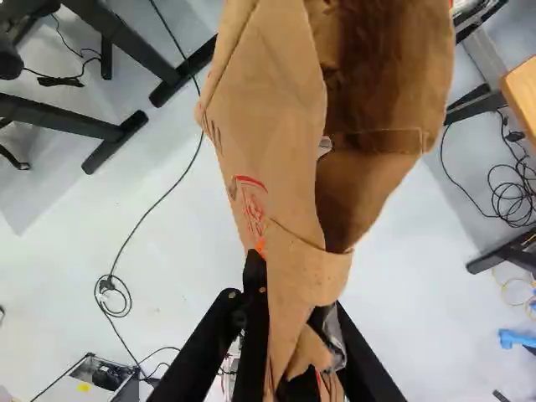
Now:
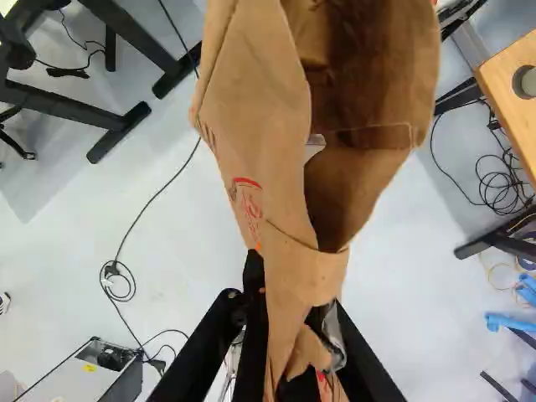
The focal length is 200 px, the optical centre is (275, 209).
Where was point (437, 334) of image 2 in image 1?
[448, 352]
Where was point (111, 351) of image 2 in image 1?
[107, 368]
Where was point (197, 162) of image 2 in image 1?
[196, 169]
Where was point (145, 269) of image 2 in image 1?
[141, 283]
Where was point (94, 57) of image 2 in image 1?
[89, 65]
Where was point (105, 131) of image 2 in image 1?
[100, 141]
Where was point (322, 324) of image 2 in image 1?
on the gripper
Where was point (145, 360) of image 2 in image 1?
[141, 378]
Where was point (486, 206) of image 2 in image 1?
[499, 218]
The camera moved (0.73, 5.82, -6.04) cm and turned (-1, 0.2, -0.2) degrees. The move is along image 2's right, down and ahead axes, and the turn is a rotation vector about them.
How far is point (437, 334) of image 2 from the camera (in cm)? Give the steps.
Same point in image 1: (448, 352)
Lens distortion: too large to triangulate
Depth ≈ 136.4 cm
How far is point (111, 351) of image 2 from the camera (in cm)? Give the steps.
Same point in image 1: (107, 368)
Lens distortion: too large to triangulate
Depth ≈ 153.6 cm
